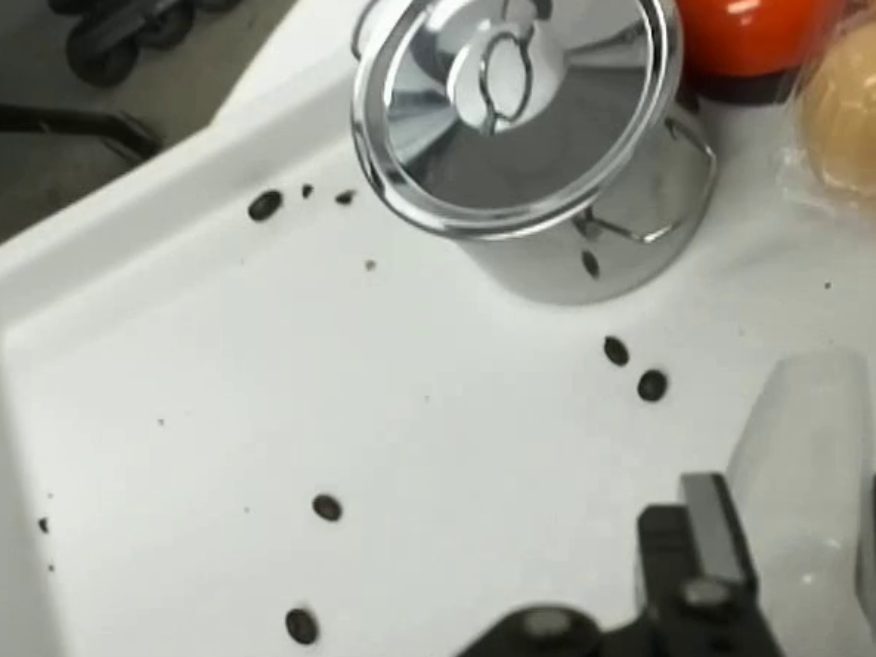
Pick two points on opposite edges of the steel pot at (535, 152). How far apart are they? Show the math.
Actual size ~ 9.3 cm
Opposite edges: (362, 167), (679, 81)
Size in the image = sqrt((679 - 362)**2 + (167 - 81)**2) = 328 px
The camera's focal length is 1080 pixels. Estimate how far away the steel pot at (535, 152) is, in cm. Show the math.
Distance = focal length * actual size / size in the image = 1080 * 9.3 / 328 = 30.6 cm
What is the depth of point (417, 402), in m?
0.361
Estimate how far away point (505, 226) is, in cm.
28.8
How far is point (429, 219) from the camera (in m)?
0.296
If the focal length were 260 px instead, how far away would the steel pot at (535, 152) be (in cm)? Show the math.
Distance = focal length * actual size / size in the image = 260 * 9.3 / 328 = 7.4 cm
